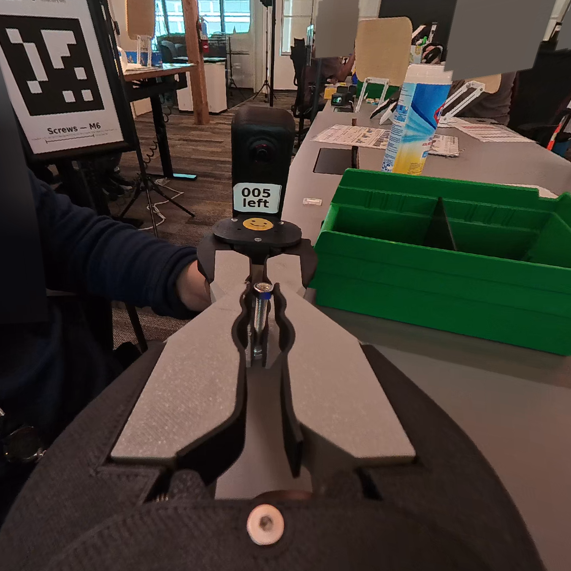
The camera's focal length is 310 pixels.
Between the surface at [154, 156] and the surface at [369, 105], the distance is 268.6cm.
The surface at [369, 105] sits deeper in the scene than the surface at [337, 385], by 166.3cm.
The estimated depth of the surface at [154, 448] from the camera is 6.0cm.
From where the picture was taken, the surface at [154, 156] is about 353.2cm away.
